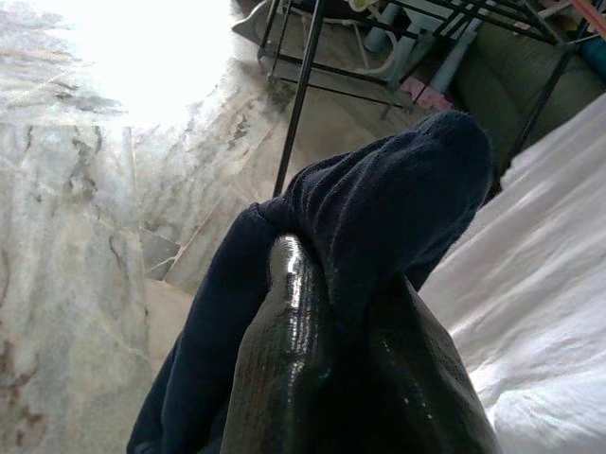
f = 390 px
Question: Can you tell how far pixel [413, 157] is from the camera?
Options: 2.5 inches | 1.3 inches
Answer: 2.5 inches

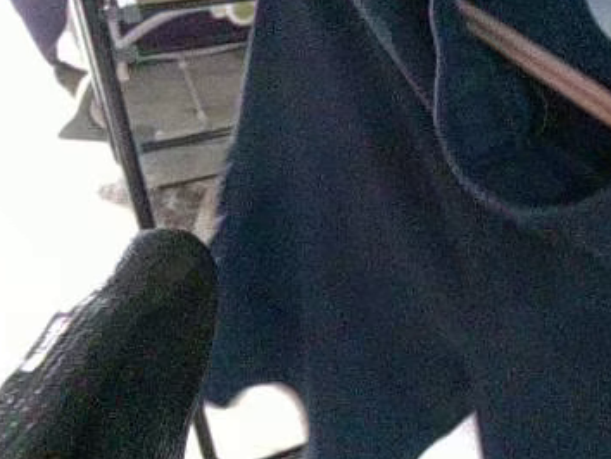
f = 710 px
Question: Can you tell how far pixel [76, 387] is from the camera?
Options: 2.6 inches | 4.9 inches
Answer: 2.6 inches

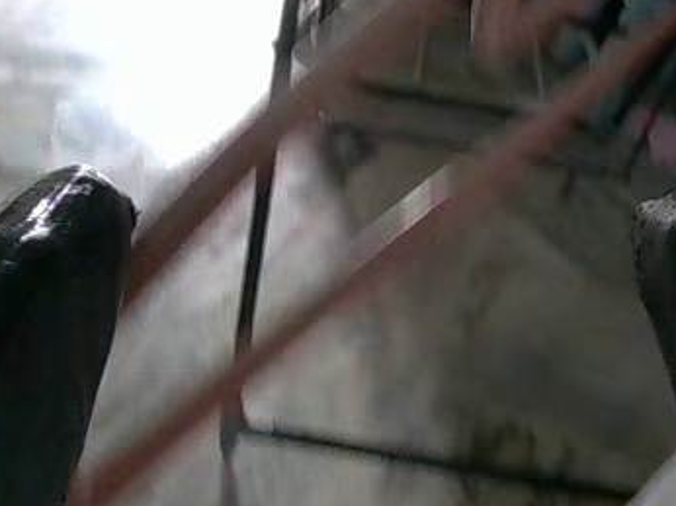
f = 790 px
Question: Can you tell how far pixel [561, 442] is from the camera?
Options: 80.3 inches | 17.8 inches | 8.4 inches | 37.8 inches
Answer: 37.8 inches

